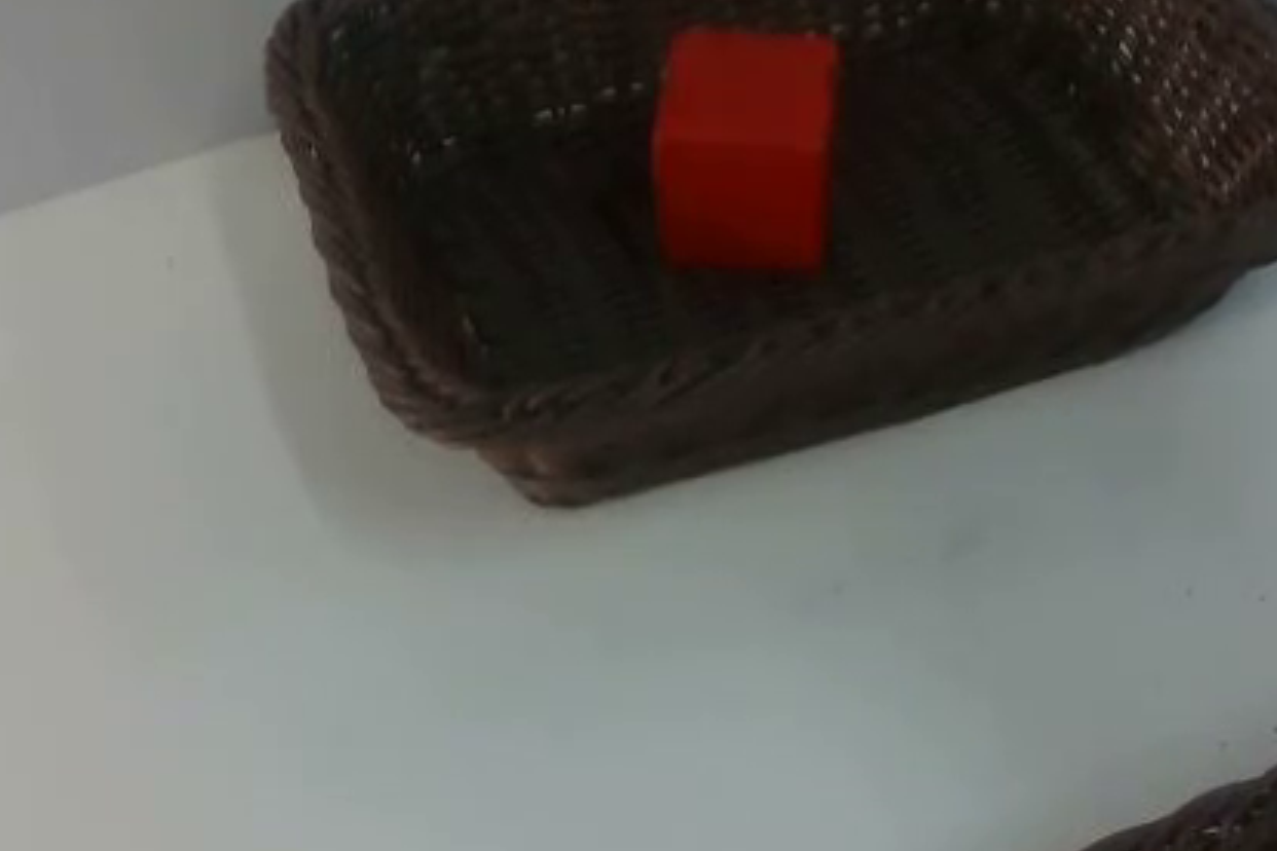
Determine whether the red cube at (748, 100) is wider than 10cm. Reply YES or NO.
NO
